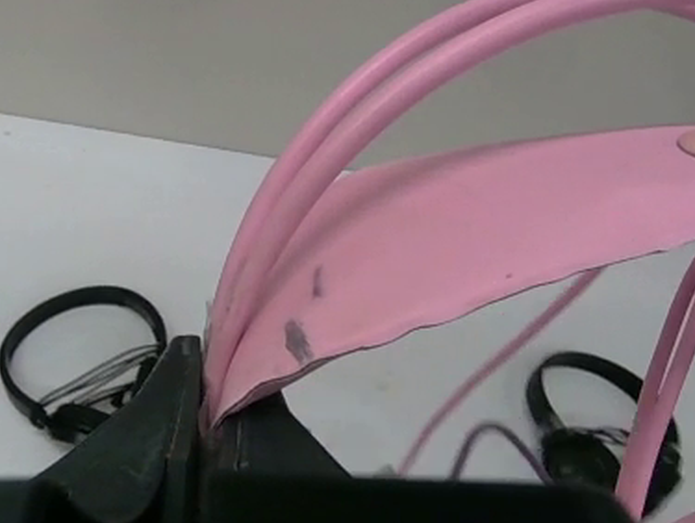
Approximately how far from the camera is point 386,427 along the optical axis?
0.70 m

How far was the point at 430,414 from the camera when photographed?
2.386ft

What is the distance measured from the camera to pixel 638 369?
832 millimetres

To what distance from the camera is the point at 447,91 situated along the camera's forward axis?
74.6 centimetres

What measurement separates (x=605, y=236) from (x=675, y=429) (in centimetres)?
74.5

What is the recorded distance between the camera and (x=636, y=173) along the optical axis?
0.13 metres

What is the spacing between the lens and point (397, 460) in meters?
0.69

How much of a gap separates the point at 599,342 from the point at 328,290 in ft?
2.54

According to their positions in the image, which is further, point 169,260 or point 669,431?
point 669,431

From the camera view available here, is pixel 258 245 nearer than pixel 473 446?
Yes

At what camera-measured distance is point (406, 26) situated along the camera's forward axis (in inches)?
26.40

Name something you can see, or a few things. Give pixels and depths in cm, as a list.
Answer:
- flat pink headband strap (493, 236): 12.0 cm

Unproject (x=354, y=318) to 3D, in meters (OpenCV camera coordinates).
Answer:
(0.001, 0.009, 0.112)

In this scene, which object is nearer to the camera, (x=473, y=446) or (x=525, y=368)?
(x=473, y=446)

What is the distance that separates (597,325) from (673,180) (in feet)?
2.49

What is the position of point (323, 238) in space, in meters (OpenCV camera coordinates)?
(-0.004, -0.004, 0.124)

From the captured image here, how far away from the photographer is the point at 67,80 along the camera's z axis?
0.71 metres

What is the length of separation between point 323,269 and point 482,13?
0.05 m
